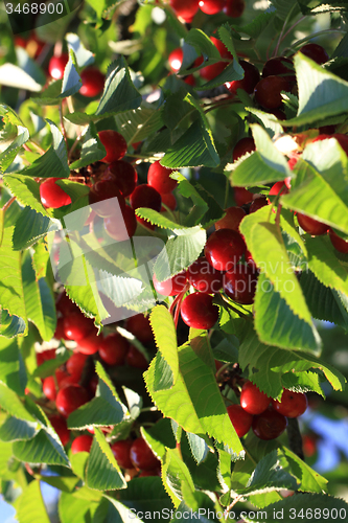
In this photo, of the cherry @ [240, 283] and the cluster of cherries @ [264, 411], the more distant one is the cluster of cherries.
Side to side, the width of the cluster of cherries @ [264, 411] is about 0.046 m.
In reality, the cherry @ [240, 283] is 0.020 m wide.
The straight-line distance between the cherry @ [240, 283] and the cluster of cherries @ [264, 411] is 0.100 m.
